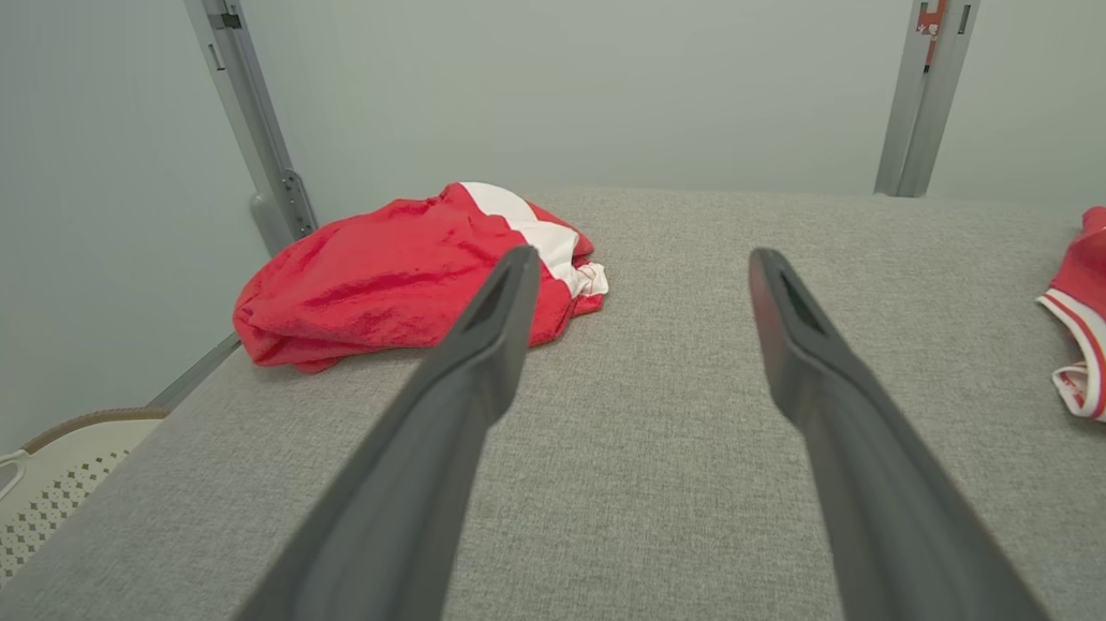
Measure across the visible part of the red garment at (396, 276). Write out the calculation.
Real size: about 22.7 cm
Opposite edges: (239, 296), (591, 252)
Apparent size = sqrt((591 - 239)^2 + (296 - 252)^2) = 355 px
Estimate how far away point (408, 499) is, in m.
0.060
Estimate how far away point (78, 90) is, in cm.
53.8
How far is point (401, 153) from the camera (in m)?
0.854
